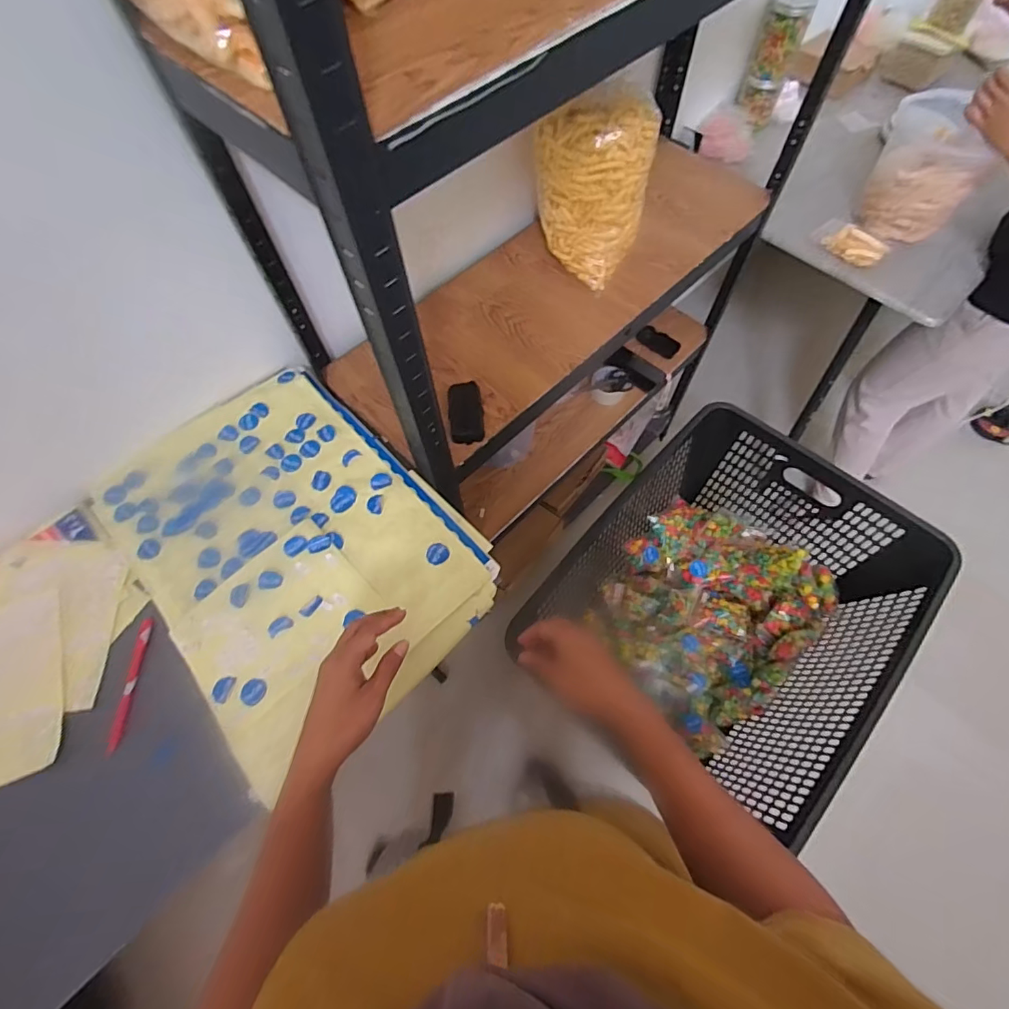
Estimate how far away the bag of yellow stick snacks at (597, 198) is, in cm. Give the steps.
Edge pixels: (622, 80), (578, 281)
Actual span parallel to the image plane ≈ 33.7 cm
Apparent span = sqrt((622 - 578)^2 + (281 - 80)^2) = 206 px
Focal length ≈ 500 px
Distance from the camera = focal length * actual span / apparent span = 500 * 33.7 / 206 = 81.8 cm
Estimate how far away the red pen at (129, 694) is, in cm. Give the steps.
Edge pixels: (148, 618), (111, 754)
Actual span parallel to the image plane ≈ 16.8 cm
Apparent span = sqrt((148 - 111)^2 + (754 - 618)^2) = 141 px
Distance from the camera = focal length * actual span / apparent span = 500 * 16.8 / 141 = 59.6 cm
